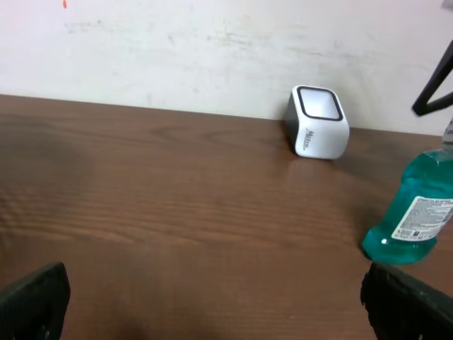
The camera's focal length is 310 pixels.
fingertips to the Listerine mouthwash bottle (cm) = 27.4
